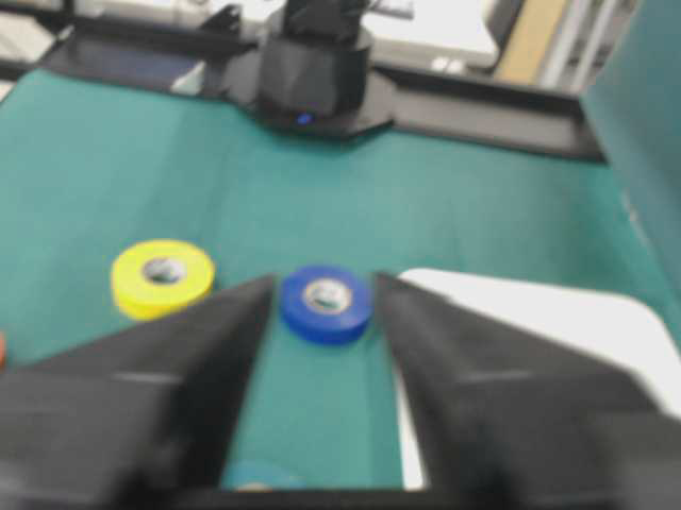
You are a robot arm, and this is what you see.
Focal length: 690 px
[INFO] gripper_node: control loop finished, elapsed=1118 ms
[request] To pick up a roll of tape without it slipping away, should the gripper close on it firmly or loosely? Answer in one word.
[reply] Firmly
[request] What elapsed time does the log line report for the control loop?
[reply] The log line reports an elapsed time of 1118 ms.
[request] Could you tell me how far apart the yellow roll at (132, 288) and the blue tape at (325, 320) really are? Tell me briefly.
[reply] Around 0.143 m, point to point.
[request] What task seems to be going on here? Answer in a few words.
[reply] Picking up rolls of tape
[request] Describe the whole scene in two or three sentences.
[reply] Several rolls of tape, including a yellow one and a blue one, sit on a green surface next to a white, round-cornered object. The blurry dark fingers of a gripper reach in from the bottom of the view. At the far side there is a dark piece of equipment mounted on a black rail, with some clutter behind it.
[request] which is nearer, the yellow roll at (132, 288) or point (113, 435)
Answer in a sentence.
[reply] Point (113, 435) is nearer the lens.
